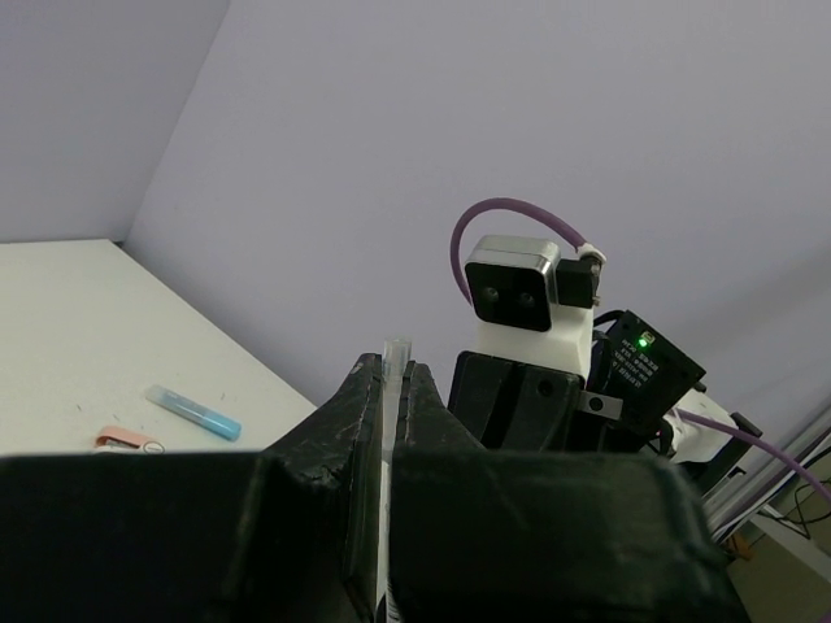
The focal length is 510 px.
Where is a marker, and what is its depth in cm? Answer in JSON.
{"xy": [192, 410], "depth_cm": 61.4}
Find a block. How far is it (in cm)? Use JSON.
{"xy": [125, 443], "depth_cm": 50.7}
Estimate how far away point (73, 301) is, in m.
0.67
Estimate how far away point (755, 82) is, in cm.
60.0
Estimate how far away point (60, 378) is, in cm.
55.8
